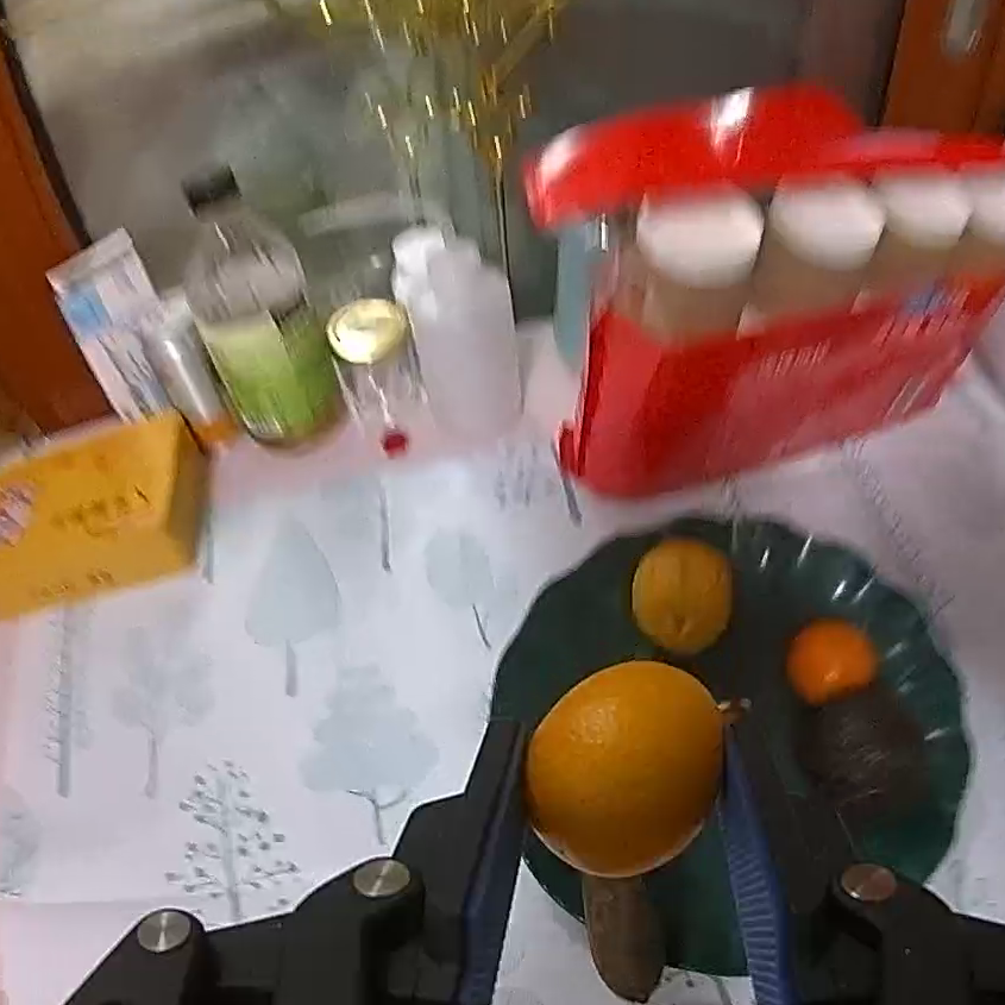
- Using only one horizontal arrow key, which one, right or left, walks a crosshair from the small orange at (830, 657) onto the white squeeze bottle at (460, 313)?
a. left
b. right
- a.
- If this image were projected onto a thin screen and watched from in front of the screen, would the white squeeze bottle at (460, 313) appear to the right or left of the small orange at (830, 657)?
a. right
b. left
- b.
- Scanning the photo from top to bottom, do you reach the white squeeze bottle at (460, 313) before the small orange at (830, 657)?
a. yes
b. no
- a.
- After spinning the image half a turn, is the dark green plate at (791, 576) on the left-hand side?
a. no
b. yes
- b.
